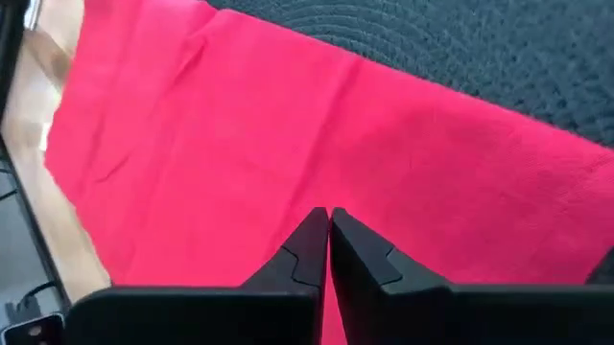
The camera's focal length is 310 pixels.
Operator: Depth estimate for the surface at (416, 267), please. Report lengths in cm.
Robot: 6.5
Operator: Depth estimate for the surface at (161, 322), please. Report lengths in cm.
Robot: 3.5
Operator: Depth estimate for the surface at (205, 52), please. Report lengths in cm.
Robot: 20.6
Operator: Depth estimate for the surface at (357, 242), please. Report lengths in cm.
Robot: 7.7
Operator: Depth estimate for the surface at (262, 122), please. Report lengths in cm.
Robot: 17.4
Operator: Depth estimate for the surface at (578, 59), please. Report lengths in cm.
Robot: 9.8
